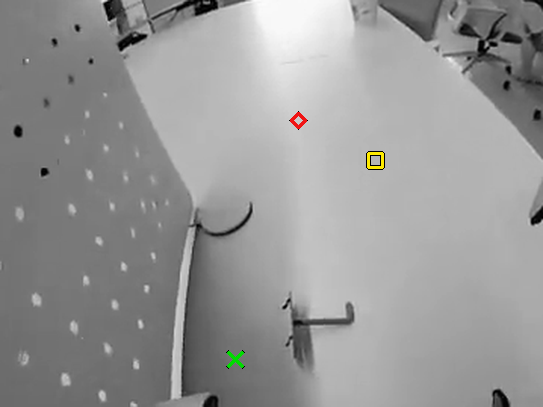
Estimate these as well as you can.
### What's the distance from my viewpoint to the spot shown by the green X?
199 millimetres.

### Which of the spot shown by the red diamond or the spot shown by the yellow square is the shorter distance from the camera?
The spot shown by the yellow square.

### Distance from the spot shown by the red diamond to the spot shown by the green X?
281 millimetres.

